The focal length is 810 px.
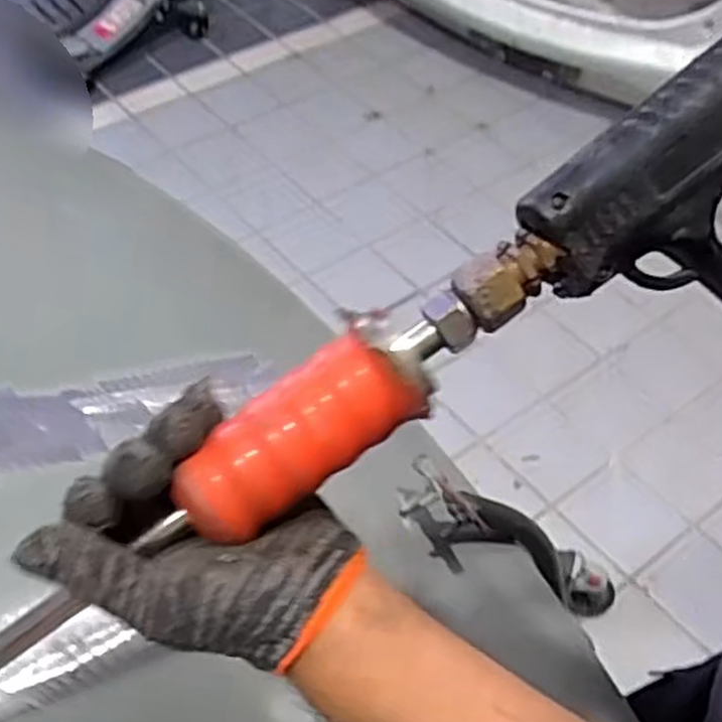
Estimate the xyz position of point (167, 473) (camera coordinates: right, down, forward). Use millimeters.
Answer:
(-79, 47, 318)

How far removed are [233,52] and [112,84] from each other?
1.308 feet

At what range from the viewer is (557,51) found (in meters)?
2.600

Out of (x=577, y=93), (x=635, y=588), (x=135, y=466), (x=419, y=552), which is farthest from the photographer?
(x=577, y=93)

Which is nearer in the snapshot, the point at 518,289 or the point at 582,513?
the point at 518,289

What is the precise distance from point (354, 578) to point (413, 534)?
261mm

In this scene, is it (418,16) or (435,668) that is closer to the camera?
(435,668)

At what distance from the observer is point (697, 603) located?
1.623 meters

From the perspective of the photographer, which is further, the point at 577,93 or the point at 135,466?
the point at 577,93

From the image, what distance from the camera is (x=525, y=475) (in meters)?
1.771

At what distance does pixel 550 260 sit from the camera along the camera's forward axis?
335 millimetres

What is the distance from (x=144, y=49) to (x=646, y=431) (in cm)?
179.8

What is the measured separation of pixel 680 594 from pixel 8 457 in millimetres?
1468

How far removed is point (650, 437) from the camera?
5.742ft

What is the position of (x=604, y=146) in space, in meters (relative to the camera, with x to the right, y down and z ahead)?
(0.092, -0.080, 0.339)

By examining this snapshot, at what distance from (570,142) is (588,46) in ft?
0.850

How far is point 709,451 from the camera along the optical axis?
70.43 inches

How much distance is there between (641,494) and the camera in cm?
171.4

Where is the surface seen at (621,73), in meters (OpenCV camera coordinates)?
(0.739, -0.814, 2.579)

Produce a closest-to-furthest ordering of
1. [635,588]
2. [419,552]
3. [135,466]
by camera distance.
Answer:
1. [135,466]
2. [419,552]
3. [635,588]

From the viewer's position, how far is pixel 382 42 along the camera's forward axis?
274.1 cm

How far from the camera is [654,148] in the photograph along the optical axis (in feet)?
1.079

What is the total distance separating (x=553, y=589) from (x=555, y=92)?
85.82 inches
